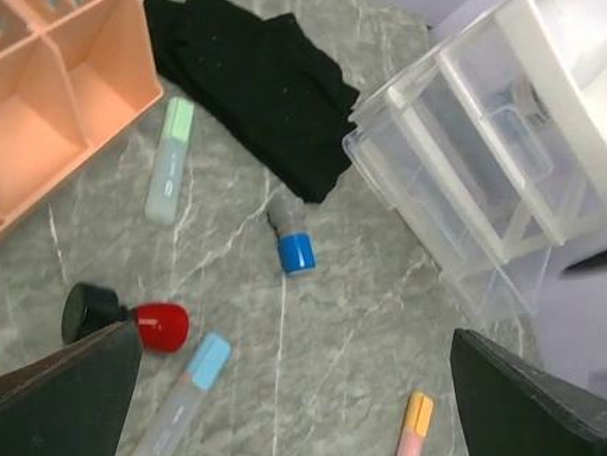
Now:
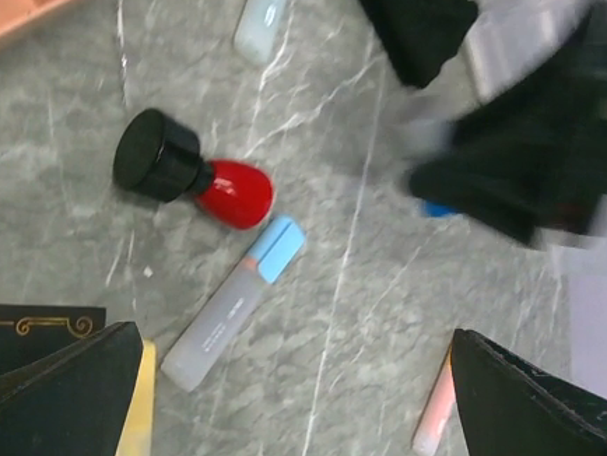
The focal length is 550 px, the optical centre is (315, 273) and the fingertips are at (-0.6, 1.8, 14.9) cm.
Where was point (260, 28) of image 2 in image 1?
[163, 199]
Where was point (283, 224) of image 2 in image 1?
[209, 340]
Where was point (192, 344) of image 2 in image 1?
[146, 451]
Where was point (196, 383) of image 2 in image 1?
out of view
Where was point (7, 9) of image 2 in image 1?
out of view
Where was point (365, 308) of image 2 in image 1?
[308, 392]
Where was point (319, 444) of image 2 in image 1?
out of view
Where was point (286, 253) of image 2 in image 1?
[216, 363]
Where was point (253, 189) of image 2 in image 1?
[172, 320]
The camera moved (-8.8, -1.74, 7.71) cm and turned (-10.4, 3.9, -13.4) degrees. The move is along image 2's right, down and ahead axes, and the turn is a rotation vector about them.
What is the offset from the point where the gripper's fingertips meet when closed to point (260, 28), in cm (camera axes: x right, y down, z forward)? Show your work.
In image 1: (163, 199)
Lens distortion: small
Corrected for the turn = (163, 199) rotated by (10.4, -3.9, 13.4) degrees = (149, 51)
Parallax in x = 149 − 260 = -111 px
Pixels from centre = 149 − 315 = -166 px
Depth = (focal length × move right − pixels from centre × move ahead) ÷ parallax = (550 × (-8.8) − (-166) × 7.71) ÷ (-111) = (-4840 − (-1279.86)) ÷ (-111) = -3560.14 ÷ (-111) = 32.1 cm
Right of the camera = (x − centre x) × depth ÷ focal length = (260 − 315) × 32.1 ÷ 550 = -3.2 cm
Down from the camera = (y − centre y) × depth ÷ focal length = (28 − 273) × 32.1 ÷ 550 = -14.3 cm
From the fingertips = (right, down, depth) − fingertips = (-3.2, -14.3, 32.1) − (-0.6, 1.8, 14.9) = (-2.6, -16.1, 17.2) cm
Between the fingers? no
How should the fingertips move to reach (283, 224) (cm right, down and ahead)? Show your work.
In image 1: (209, 340)
Lens distortion: small
Corrected for the turn = (209, 340) rotated by (10.4, -3.9, 13.4) degrees = (169, 210)
Parallax in x = 169 − 283 = -114 px
Pixels from centre = 169 − 315 = -146 px
Depth = (focal length × move right − pixels from centre × move ahead) ÷ parallax = (550 × (-8.8) − (-146) × 7.71) ÷ (-114) = (-4840 − (-1125.66)) ÷ (-114) = -3714.34 ÷ (-114) = 32.6 cm
Right of the camera = (x − centre x) × depth ÷ focal length = (283 − 315) × 32.6 ÷ 550 = -1.9 cm
Down from the camera = (y − centre y) × depth ÷ focal length = (224 − 273) × 32.6 ÷ 550 = -2.9 cm
From the fingertips = (right, down, depth) − fingertips = (-1.9, -2.9, 32.6) − (-0.6, 1.8, 14.9) = (-1.3, -4.7, 17.7) cm
Between the fingers? no
